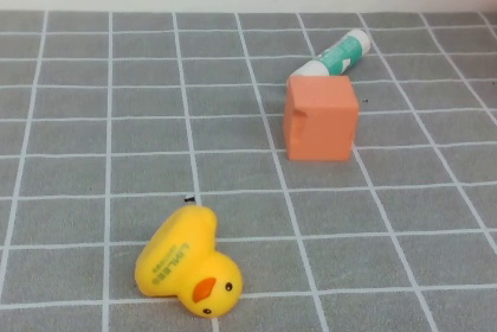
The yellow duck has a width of 4 cm.
